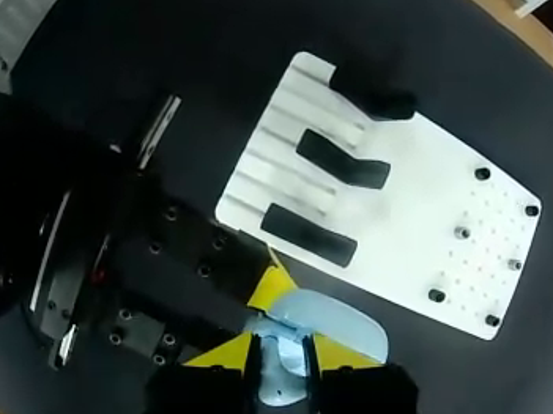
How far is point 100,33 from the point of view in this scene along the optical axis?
25.2 centimetres

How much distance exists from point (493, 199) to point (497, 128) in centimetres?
7.6

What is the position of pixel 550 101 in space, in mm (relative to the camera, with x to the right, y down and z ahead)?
(331, -133, 289)

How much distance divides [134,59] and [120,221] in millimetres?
207

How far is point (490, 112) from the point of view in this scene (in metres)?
0.280

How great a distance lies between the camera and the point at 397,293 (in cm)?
26.2

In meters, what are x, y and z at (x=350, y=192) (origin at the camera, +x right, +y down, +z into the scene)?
(0.058, -0.011, 0.259)

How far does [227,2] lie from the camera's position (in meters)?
0.263

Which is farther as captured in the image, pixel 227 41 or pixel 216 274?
pixel 227 41

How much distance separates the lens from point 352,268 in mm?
259

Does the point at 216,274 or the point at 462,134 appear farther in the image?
the point at 462,134

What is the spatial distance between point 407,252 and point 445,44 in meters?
0.214

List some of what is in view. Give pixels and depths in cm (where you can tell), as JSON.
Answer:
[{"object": "case", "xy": [319, 315], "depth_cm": 11.6}, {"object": "small pale earbud", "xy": [281, 377]}]

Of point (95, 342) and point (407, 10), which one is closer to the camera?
point (95, 342)

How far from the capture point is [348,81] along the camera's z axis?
0.236 meters

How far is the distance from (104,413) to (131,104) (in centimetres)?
28.5

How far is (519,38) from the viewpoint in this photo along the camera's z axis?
290 mm

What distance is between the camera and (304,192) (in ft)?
0.842
